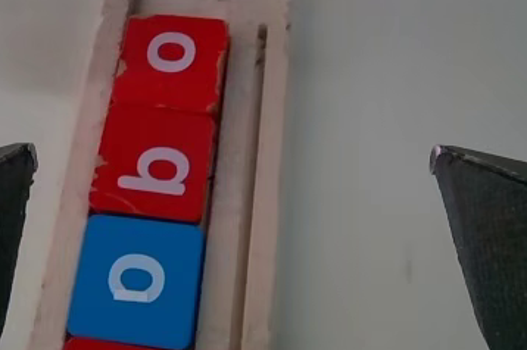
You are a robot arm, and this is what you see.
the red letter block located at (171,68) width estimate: 3.0 centimeters.
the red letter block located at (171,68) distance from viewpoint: 16.9 centimeters.
